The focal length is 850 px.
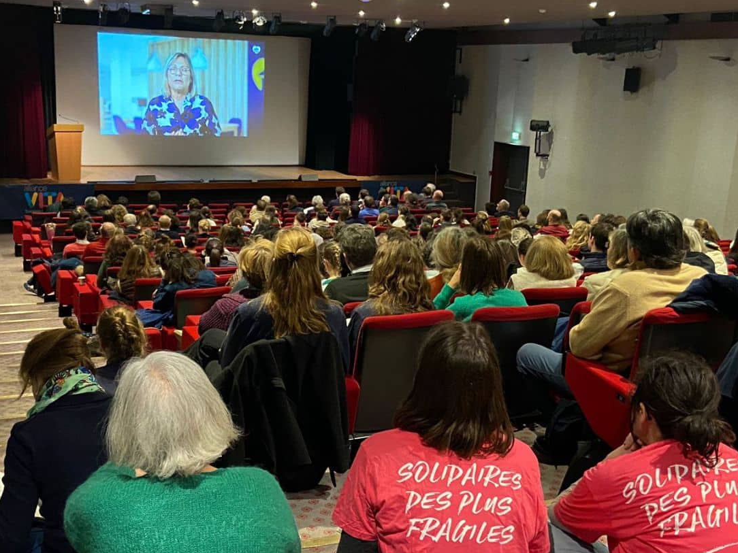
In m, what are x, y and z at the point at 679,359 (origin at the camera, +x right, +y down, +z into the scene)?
(0.74, 0.20, 2.06)

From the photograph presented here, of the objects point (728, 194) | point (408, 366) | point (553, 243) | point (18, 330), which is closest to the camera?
point (408, 366)

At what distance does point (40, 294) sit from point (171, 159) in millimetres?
9778

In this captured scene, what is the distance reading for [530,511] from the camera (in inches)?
77.4

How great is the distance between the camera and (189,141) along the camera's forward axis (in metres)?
19.9

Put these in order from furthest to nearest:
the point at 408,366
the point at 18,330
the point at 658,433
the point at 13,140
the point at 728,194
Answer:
the point at 13,140 > the point at 728,194 > the point at 18,330 > the point at 408,366 > the point at 658,433

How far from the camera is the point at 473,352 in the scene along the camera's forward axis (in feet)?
6.59

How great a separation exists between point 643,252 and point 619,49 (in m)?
12.5

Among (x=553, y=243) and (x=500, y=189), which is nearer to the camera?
(x=553, y=243)

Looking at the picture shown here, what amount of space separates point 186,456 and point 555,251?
11.8ft

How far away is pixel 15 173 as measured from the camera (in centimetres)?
1767

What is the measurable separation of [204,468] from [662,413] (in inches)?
41.5

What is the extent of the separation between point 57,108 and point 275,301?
55.5ft

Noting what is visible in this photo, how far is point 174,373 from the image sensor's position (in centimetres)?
179

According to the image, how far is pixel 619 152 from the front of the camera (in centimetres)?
1611

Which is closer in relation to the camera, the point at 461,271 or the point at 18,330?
the point at 461,271

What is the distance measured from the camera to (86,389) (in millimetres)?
2341

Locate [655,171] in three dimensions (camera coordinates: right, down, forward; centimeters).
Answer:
(499, -182, 1520)

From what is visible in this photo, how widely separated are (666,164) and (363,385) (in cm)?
1255

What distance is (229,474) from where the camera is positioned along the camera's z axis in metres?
1.73

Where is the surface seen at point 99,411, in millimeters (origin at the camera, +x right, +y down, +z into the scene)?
(-736, 369, 2289)

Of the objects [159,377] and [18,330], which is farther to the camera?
[18,330]

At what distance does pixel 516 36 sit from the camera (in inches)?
741
